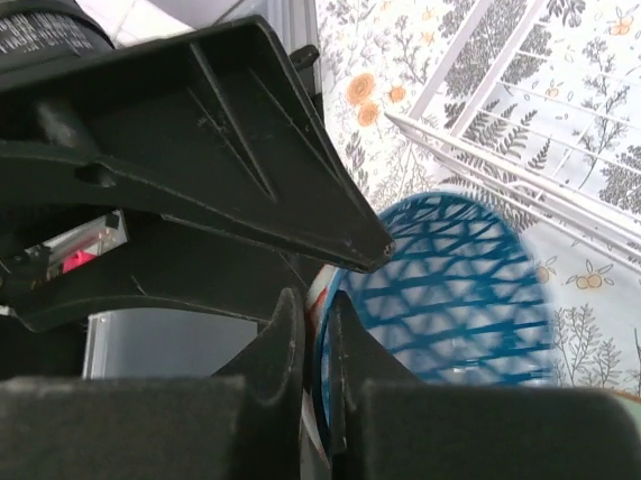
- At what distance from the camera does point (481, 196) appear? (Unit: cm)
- 38.8 cm.
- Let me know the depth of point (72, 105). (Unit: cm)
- 10.8 cm.
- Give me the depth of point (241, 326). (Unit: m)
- 0.546 m.
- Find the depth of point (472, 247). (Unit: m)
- 0.191 m.
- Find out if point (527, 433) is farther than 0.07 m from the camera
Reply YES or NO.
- NO.
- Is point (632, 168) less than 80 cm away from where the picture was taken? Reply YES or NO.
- YES.
